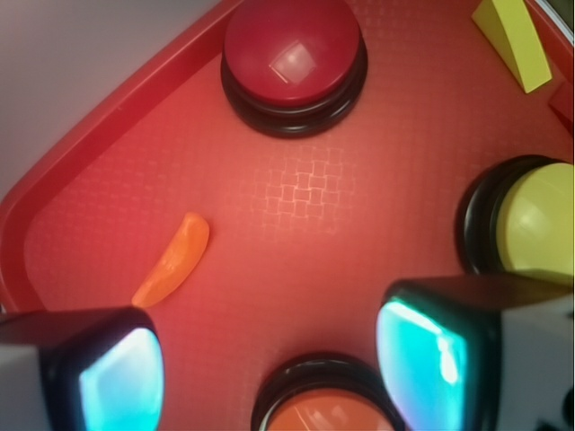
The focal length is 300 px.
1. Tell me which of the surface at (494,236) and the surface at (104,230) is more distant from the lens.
the surface at (104,230)
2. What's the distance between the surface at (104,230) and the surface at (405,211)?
0.191 meters
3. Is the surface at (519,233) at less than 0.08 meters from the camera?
no
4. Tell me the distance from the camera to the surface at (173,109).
0.191 meters
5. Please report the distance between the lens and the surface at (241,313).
0.180 meters
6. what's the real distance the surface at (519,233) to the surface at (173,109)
0.206 meters
